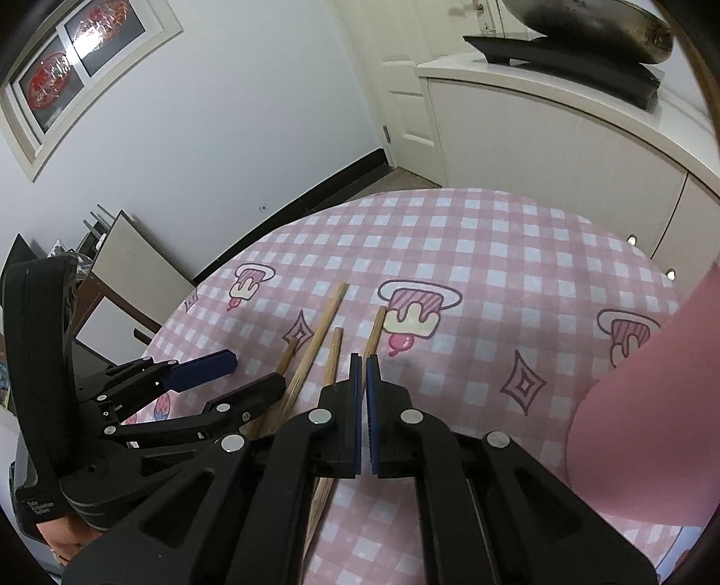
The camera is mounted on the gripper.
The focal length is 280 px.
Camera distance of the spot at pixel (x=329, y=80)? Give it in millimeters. 1111 millimetres.
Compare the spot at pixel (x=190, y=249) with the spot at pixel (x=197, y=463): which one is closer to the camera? The spot at pixel (x=197, y=463).
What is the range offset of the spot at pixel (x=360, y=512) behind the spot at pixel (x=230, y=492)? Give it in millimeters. 59 millimetres.
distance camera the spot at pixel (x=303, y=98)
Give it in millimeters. 1120 millimetres.
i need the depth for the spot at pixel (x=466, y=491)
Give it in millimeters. 48 millimetres.
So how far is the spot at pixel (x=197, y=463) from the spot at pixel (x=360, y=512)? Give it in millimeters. 96 millimetres.
